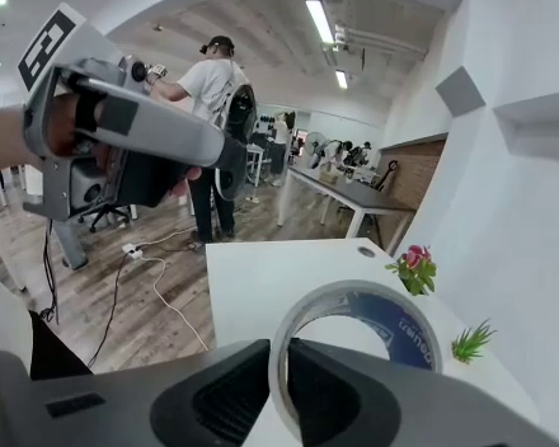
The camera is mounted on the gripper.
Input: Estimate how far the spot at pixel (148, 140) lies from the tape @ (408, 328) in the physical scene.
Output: Roughly 189 millimetres
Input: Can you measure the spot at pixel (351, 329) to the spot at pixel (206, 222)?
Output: Roughly 1677 millimetres
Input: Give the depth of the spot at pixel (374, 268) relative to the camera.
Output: Roughly 545 millimetres
